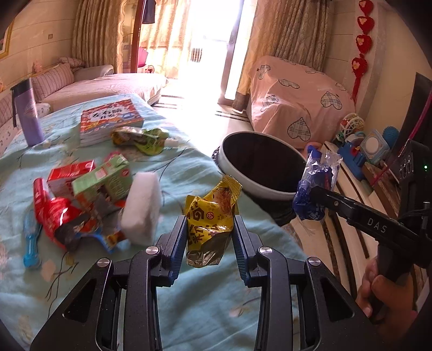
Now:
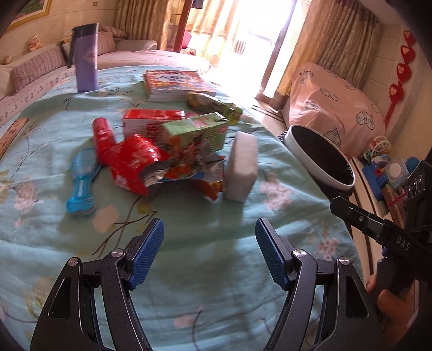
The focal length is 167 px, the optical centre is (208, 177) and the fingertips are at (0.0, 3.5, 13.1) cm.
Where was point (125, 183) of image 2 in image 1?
[54, 241]
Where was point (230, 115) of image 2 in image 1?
[154, 143]
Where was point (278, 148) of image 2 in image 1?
[204, 169]
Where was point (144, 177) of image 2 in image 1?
[65, 235]
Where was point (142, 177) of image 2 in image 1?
[63, 236]
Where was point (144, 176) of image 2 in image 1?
[64, 235]
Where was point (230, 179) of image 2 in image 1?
[123, 229]
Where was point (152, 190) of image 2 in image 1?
[73, 245]
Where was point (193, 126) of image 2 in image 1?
[95, 179]
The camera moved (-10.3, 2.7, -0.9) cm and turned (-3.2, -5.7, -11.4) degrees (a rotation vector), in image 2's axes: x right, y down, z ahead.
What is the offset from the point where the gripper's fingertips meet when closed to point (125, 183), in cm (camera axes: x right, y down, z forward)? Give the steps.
Match in image 1: (54, 241)
Lens distortion: too large to triangulate
Estimated depth: about 15.9 cm
Right of the camera: about -8.6 cm
Down from the camera: about 0.7 cm
Offset = (right, down, depth) - fingertips = (-8.6, 0.7, 15.9) - (0.0, 3.5, 13.1) = (-8.6, -2.8, 2.8) cm
Between the fingers? no
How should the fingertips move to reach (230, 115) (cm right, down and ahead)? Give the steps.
Match in image 1: (154, 143)
Lens distortion: too large to triangulate
Estimated depth: about 32.3 cm
Right of the camera: about 4.7 cm
Down from the camera: about -12.8 cm
Offset = (right, down, depth) - fingertips = (4.7, -12.8, 32.3) - (0.0, 3.5, 13.1) = (4.7, -16.3, 19.2) cm
Between the fingers? no
